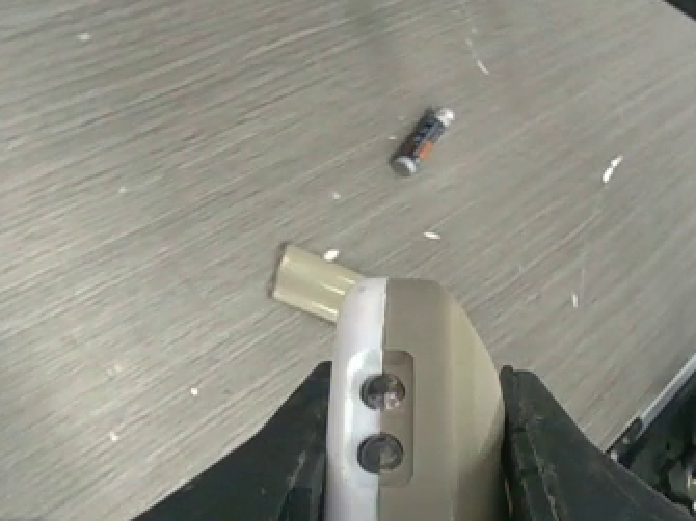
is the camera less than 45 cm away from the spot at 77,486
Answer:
yes
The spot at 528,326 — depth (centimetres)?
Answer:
48.0 cm
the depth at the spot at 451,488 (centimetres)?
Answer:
9.7 cm
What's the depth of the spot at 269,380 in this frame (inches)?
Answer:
14.3 in
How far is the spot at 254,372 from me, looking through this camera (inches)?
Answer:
14.1 in
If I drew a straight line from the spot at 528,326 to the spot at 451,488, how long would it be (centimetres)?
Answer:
39.2 cm
